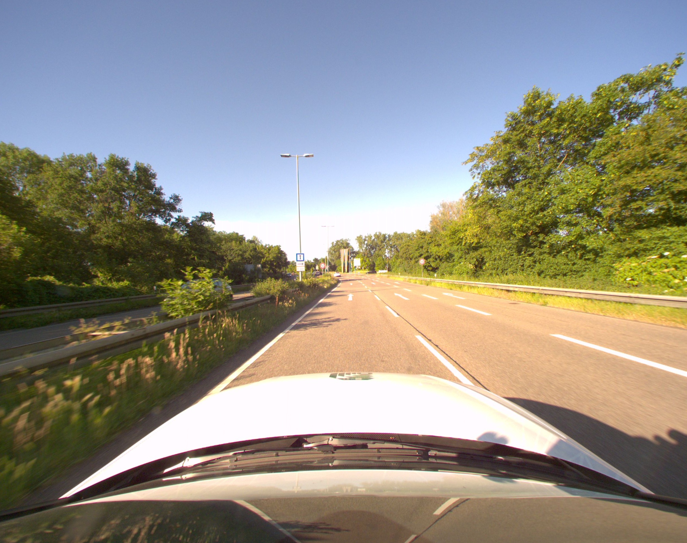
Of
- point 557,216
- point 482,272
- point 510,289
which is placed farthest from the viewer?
point 482,272

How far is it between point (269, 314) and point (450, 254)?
27.6 metres

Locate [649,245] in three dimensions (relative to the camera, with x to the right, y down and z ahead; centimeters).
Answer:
(1263, -104, 1067)

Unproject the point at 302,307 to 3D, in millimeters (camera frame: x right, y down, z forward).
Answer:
(-1901, 1634, 12077)

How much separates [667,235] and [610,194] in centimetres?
368

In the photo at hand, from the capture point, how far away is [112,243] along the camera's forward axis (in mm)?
32497

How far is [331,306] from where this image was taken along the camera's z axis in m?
12.6

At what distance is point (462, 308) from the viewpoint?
11005 mm

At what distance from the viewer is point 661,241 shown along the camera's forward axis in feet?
33.7

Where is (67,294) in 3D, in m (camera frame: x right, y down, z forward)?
(-17.14, 1.39, 16.60)

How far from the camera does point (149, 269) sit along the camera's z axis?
25310 millimetres

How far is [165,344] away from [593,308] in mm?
12729

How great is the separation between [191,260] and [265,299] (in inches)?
1241

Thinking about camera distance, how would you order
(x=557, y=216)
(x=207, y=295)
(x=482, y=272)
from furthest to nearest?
(x=482, y=272) → (x=557, y=216) → (x=207, y=295)

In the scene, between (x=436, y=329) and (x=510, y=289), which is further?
(x=510, y=289)

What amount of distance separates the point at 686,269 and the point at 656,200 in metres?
2.85

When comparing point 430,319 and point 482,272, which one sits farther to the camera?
point 482,272

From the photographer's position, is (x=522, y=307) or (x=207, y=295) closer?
(x=207, y=295)

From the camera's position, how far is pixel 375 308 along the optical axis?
1164 cm

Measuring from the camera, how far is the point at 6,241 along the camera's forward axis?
13626 millimetres

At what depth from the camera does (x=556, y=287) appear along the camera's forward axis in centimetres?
1131

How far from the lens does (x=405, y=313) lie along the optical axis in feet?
32.5

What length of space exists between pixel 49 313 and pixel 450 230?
34116mm
